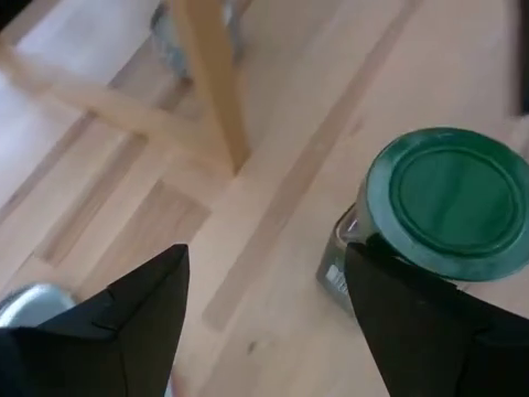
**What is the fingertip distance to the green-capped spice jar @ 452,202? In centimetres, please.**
5.5

